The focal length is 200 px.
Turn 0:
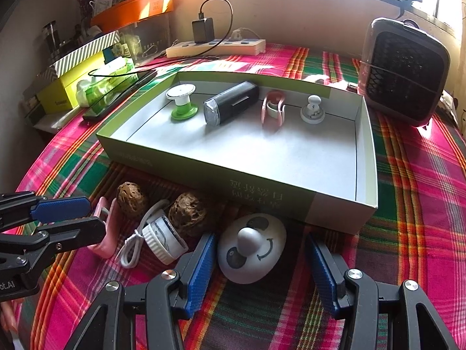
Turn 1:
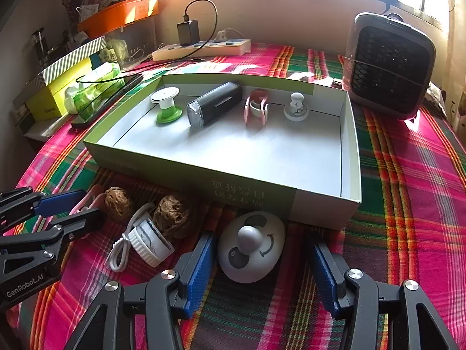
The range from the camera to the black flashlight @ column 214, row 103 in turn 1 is 18.7 centimetres.
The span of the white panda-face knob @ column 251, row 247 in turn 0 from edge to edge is 1.3 centimetres.
